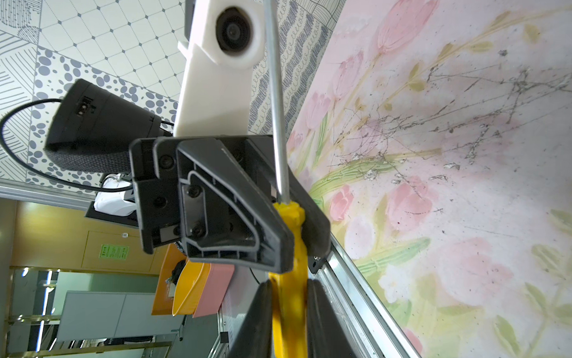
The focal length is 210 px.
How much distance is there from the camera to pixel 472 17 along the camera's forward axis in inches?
10.75

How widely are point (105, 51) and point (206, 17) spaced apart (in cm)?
57.0

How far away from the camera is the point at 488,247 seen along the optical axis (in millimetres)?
217

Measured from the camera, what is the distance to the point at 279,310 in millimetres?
91

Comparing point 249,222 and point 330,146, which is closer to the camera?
point 249,222

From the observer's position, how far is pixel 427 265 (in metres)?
0.261

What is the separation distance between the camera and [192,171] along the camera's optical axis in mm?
108

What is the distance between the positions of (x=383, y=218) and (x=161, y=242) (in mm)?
294

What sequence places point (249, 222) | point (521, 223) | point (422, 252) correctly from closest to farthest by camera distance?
point (249, 222) < point (521, 223) < point (422, 252)

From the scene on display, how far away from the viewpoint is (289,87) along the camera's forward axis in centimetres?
64.6

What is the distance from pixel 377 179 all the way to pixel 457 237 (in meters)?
0.132

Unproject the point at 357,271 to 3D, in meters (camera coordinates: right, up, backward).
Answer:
(0.113, -0.134, -0.343)

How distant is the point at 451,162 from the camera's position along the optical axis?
261 mm

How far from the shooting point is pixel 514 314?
19.5cm

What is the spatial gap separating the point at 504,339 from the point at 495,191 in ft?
0.412

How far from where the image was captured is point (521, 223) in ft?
0.659

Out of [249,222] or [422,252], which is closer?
[249,222]

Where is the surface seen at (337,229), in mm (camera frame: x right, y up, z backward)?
(96, -86, -402)

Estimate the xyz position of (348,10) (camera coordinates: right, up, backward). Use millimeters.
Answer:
(161, 403, -530)

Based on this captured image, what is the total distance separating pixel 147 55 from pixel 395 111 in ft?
1.864

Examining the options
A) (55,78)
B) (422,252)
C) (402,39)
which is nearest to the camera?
(422,252)

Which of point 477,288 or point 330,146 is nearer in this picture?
point 477,288

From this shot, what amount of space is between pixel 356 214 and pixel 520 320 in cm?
20.7
